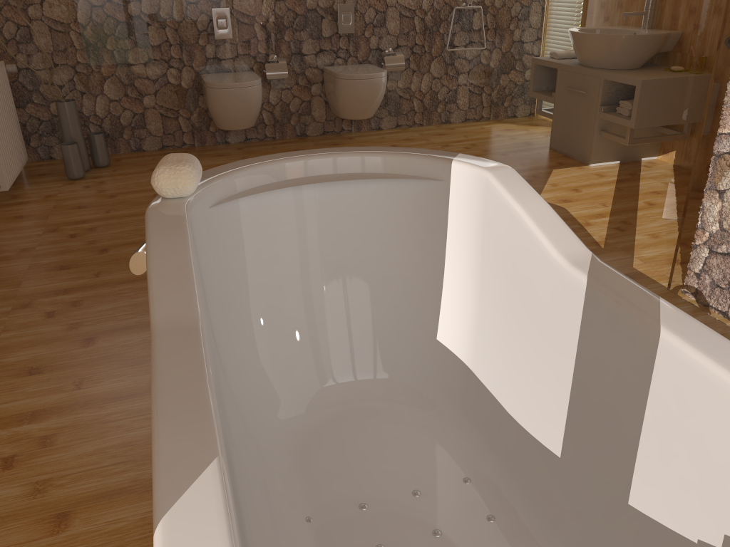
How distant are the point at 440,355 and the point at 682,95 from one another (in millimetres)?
2720

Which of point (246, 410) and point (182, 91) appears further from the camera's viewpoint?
point (182, 91)

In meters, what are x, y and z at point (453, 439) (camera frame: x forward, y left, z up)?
(1.60, -0.23, -0.42)

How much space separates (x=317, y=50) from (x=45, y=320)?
9.90ft

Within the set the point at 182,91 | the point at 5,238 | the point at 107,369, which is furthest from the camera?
the point at 182,91

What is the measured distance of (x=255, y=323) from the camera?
1.65 m

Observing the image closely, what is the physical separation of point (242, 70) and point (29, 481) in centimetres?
352

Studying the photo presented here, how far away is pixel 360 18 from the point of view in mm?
4594

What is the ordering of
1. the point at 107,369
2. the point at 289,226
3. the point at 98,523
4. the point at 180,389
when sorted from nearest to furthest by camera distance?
the point at 180,389 → the point at 98,523 → the point at 289,226 → the point at 107,369

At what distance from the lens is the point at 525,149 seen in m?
4.37

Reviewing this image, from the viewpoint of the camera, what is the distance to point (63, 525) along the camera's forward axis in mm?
1444

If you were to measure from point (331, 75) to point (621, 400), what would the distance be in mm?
3781

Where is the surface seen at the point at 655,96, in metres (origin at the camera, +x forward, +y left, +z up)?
(3.52, -1.62, 0.99)

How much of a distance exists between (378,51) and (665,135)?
2126 millimetres

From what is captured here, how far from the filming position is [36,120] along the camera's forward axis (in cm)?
423

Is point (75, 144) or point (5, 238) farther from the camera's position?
point (75, 144)

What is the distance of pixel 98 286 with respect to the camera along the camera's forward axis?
256 centimetres

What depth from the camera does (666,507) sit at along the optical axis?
1.04 m

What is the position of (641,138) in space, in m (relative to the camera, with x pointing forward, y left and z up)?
(3.69, -1.62, 0.79)

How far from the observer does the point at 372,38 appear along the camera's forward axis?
15.4 ft

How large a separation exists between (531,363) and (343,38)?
3.78 meters

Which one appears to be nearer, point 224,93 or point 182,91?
point 224,93

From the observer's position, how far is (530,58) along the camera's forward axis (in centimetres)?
512
